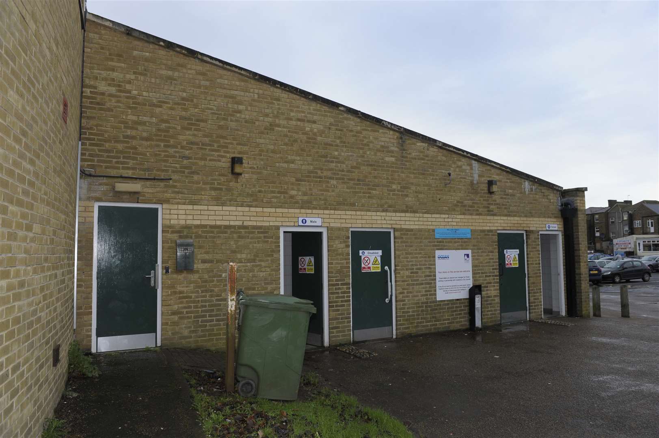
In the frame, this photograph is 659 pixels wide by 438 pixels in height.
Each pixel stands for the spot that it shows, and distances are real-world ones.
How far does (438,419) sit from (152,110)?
20.0ft

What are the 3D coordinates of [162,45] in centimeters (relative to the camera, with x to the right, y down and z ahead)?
(-273, -284, 750)

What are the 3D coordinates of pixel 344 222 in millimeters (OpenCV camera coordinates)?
(287, 60, 9023)

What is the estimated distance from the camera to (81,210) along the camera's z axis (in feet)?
21.9

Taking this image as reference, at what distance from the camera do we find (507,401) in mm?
5750

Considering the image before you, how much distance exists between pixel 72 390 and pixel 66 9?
403cm

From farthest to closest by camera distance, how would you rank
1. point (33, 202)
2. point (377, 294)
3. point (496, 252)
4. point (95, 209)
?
point (496, 252)
point (377, 294)
point (95, 209)
point (33, 202)

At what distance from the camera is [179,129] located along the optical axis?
751cm

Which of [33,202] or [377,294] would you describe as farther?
[377,294]

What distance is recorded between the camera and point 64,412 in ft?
14.1

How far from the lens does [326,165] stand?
892cm

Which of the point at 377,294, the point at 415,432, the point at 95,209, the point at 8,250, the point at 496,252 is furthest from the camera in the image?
the point at 496,252

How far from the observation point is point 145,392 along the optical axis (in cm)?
487

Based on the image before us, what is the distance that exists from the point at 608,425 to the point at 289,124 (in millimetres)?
6562

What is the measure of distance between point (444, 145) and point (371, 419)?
708 centimetres

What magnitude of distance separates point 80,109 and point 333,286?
5.16 metres

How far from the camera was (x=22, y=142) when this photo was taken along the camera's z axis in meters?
3.25

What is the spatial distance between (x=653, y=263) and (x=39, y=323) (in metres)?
41.4

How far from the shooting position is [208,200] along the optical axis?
766 centimetres

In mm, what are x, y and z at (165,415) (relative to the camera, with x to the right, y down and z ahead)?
(-1540, 1847, 4309)

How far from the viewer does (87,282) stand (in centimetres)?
667

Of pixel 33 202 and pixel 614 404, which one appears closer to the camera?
pixel 33 202
